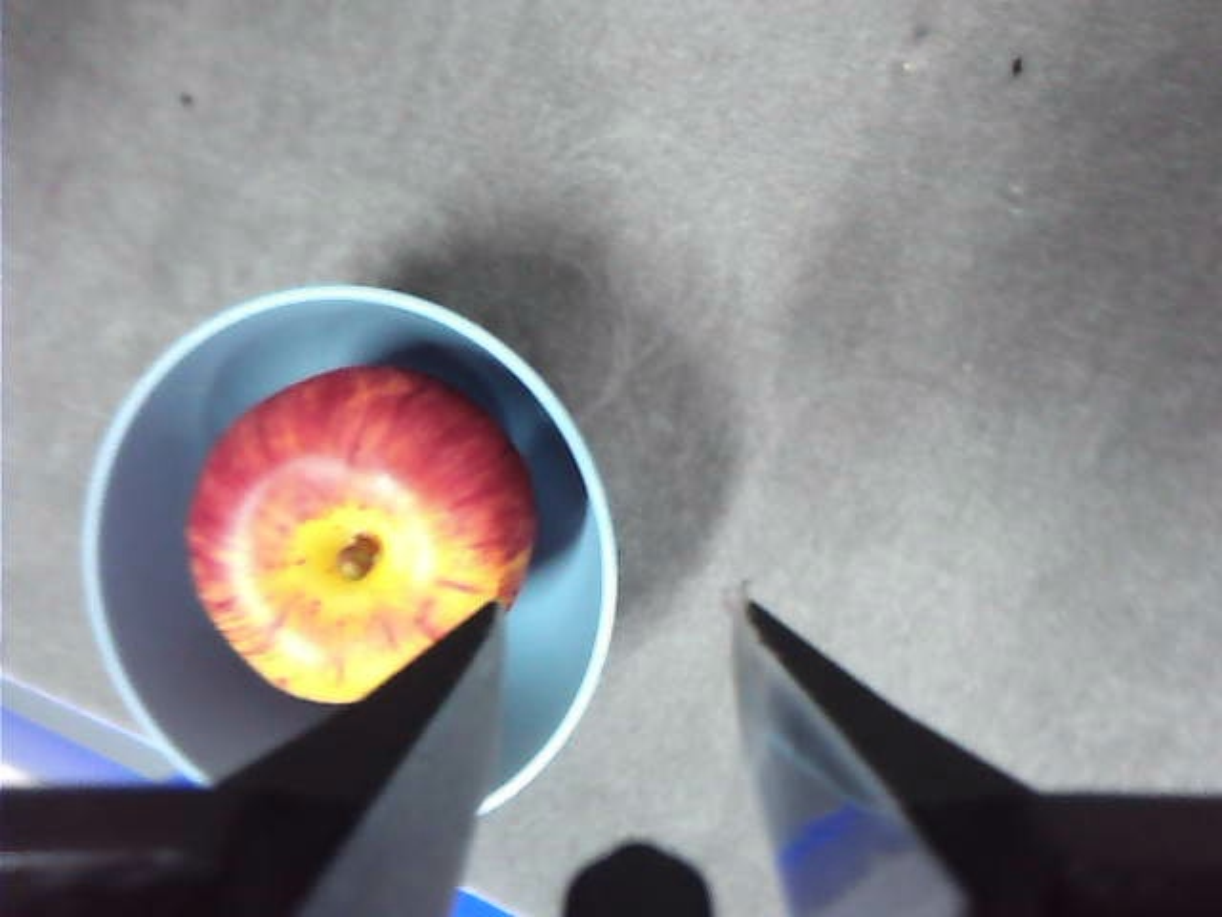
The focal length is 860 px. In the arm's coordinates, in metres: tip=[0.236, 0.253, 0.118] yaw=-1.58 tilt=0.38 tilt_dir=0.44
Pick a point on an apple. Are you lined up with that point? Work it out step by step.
Apple: pixel (363, 516)
Spot straight below the gripper: (695, 557)
Offset right in the image: about -0.064 m
Offset up in the image: about 0.014 m
Image right, in the arm's axes = (cos(yaw), sin(yaw)) = (cos(-1.58), sin(-1.58)) = (-0.009, -1.000)
Image up, in the arm's axes = (-sin(yaw), cos(yaw)) = (1.000, -0.009)
Move = offset right * image right + offset up * image up = -0.064 * (-0.009, -1.000) + 0.014 * (1.000, -0.009) = (0.015, 0.064) m
New position = tip + move = (0.236, 0.253) + (0.015, 0.064) = (0.251, 0.317) m
Distance to move = sqrt(0.015^2 + 0.064^2) = 0.066 m
Lined up (within 0.02 m)? 0.066 >= 0.02, so no
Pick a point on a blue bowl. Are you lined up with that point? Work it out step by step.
Blue bowl: pixel (205, 707)
Spot straight below the gripper: (695, 557)
Offset right in the image: about -0.114 m
Offset up in the image: about -0.035 m
Image right, in the arm's axes = (cos(yaw), sin(yaw)) = (cos(-1.58), sin(-1.58)) = (-0.009, -1.000)
Image up, in the arm's axes = (-sin(yaw), cos(yaw)) = (1.000, -0.009)
Move = offset right * image right + offset up * image up = -0.114 * (-0.009, -1.000) + (-0.035) * (1.000, -0.009) = (-0.034, 0.114) m
New position = tip + move = (0.236, 0.253) + (-0.034, 0.114) = (0.202, 0.367) m
Distance to move = sqrt((-0.034)^2 + 0.114^2) = 0.119 m
Lined up (within 0.02 m)? 0.119 >= 0.02, so no
